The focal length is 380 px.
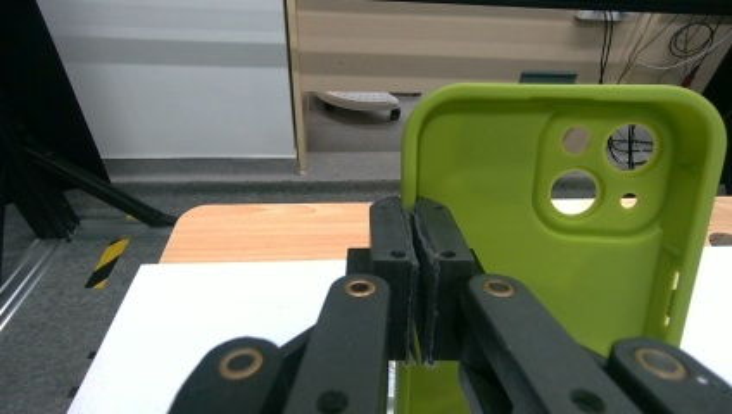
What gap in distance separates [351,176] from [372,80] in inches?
14.55

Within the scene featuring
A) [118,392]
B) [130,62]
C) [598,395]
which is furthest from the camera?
[130,62]

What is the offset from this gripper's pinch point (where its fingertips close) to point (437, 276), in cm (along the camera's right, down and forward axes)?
(0.4, 0.8, -3.7)

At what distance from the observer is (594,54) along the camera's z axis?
1.290 meters

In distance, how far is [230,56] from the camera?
1.157m

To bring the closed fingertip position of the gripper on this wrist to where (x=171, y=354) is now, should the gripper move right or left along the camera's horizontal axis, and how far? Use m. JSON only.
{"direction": "left", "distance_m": 0.133}

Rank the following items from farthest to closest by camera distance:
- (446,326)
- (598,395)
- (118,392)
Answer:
(118,392), (446,326), (598,395)

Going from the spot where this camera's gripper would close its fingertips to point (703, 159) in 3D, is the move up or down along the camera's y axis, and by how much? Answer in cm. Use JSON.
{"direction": "up", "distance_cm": 2.0}

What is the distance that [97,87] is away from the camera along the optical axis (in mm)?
1182

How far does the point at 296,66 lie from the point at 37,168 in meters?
0.806

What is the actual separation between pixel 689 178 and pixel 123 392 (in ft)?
0.932

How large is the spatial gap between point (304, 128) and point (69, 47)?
736 millimetres

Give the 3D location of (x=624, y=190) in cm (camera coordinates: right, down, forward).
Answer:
(8.2, -0.5, 11.7)

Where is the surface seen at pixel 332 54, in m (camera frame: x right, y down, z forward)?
(-0.110, -0.498, 1.225)

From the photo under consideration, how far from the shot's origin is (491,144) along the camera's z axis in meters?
0.114

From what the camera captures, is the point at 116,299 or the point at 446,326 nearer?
the point at 446,326

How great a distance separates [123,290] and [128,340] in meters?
0.974

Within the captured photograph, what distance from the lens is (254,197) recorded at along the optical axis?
4.393 ft

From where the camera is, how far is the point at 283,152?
1.407m

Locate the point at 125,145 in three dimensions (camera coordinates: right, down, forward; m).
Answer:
(-0.862, -0.215, 1.328)

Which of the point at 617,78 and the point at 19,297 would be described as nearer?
the point at 19,297

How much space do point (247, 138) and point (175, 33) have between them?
39.5 centimetres

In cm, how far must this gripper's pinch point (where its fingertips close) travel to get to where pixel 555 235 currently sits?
5.5

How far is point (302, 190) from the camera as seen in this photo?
1381 mm

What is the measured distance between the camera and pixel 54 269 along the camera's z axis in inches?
42.83

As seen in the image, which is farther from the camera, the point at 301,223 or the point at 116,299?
the point at 116,299

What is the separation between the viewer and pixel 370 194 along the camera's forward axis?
4.540 ft
